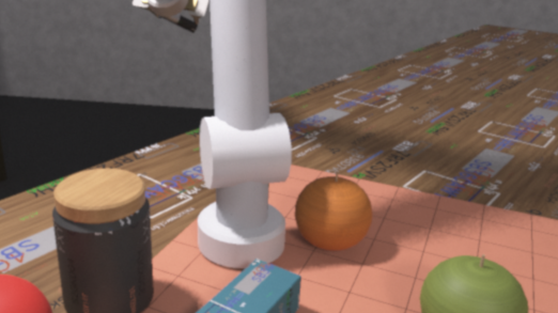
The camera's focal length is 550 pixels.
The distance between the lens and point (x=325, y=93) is 109.6 centimeters.
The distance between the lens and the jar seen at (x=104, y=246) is 41.5 centimeters.
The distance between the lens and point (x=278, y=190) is 69.7 centimeters.
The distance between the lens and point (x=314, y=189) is 55.7 centimeters.
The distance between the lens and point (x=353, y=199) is 54.7 centimeters.
